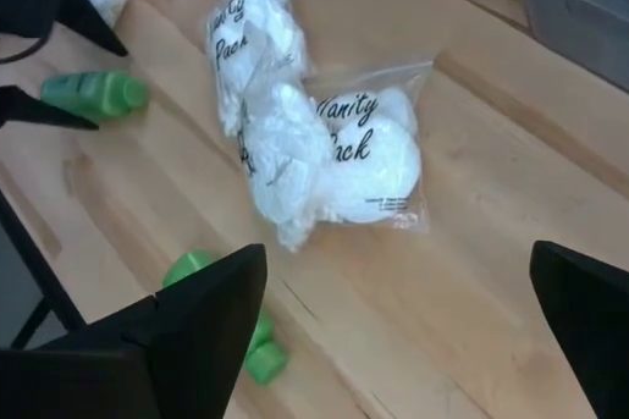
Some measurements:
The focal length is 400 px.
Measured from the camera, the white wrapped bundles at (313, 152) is 208 mm away.
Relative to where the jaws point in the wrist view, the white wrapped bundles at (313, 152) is 5 mm up.
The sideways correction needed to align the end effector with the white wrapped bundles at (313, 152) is 41 mm left.
